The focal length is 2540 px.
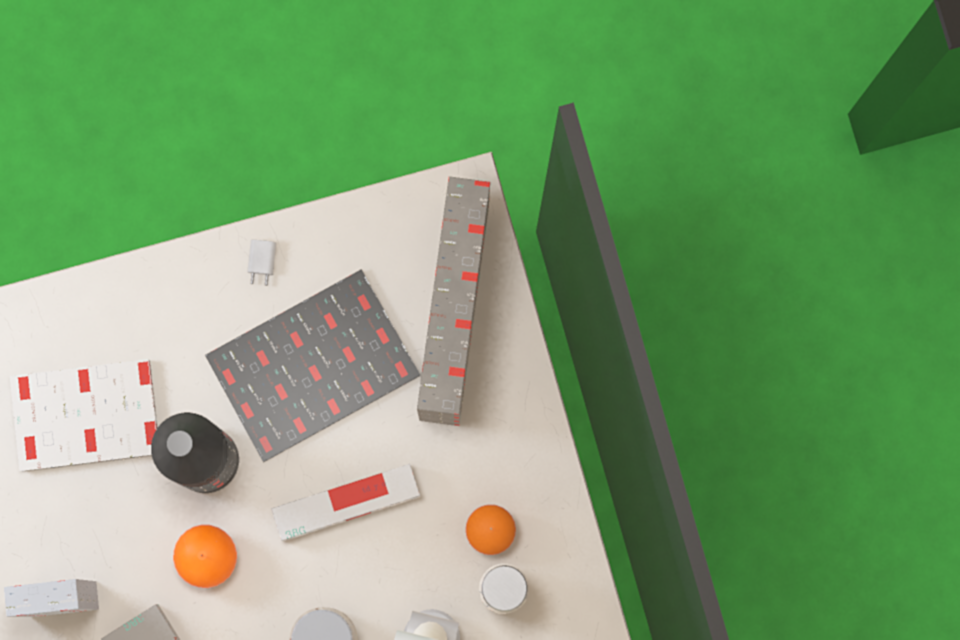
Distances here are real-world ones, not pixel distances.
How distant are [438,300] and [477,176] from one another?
0.27 metres

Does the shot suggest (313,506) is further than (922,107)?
No

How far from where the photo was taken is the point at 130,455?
3317 mm

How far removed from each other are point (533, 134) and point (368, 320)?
3.469 ft

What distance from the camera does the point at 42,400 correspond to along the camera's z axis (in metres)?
3.32

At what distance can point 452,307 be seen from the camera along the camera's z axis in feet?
10.40

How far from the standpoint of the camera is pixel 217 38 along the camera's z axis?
434.6cm

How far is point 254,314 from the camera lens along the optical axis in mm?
3359

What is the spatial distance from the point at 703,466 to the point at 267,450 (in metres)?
1.14

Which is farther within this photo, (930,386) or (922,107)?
(930,386)

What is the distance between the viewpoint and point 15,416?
3322mm

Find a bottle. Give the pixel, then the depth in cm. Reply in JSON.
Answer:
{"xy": [194, 453], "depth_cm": 305.5}

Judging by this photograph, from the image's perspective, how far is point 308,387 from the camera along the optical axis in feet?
10.95

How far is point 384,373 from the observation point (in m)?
3.34

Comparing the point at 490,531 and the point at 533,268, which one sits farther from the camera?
the point at 533,268

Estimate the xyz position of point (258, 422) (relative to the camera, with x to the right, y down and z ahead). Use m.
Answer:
(-0.291, 0.135, 3.332)

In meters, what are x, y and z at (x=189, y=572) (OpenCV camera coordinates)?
(-0.372, 0.323, 3.251)

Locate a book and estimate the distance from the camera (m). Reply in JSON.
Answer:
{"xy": [84, 415], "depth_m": 3.322}

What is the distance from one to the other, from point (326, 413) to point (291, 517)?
14.7cm
